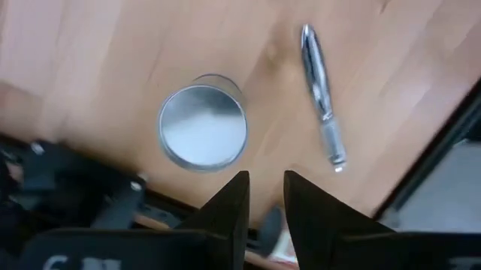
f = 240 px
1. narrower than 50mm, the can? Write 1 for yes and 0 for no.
0
